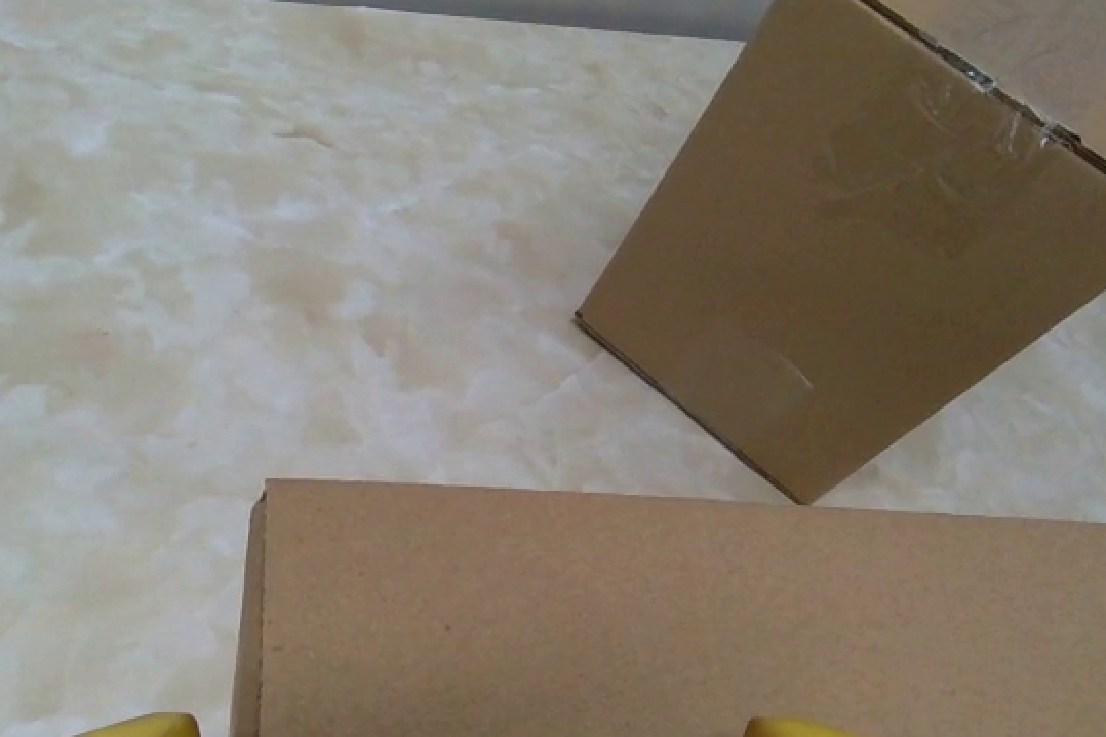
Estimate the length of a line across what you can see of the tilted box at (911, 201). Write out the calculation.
Real span: about 12.8 cm
Opposite edges: (725, 83), (1078, 307)
Apparent span = sqrt((1078 - 725)^2 + (307 - 83)^2) = 418 px
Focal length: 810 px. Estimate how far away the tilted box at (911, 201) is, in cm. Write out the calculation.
Depth = focal length * real span / apparent span = 810 * 12.8 / 418 = 24.8 cm
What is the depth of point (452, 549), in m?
0.10
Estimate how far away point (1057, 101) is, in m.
0.23
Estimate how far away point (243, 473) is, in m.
0.28
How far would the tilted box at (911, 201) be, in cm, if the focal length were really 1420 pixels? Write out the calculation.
Depth = focal length * real span / apparent span = 1420 * 12.8 / 418 = 43.5 cm
